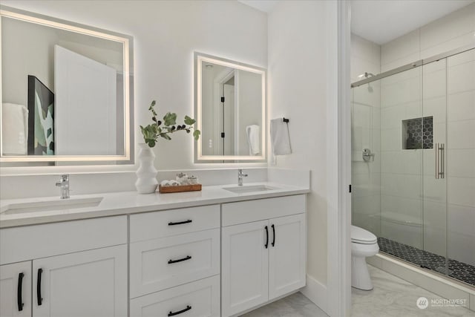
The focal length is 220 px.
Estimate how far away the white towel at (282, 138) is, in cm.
193.8
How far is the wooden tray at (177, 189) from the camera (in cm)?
155.0
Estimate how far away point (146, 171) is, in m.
1.49
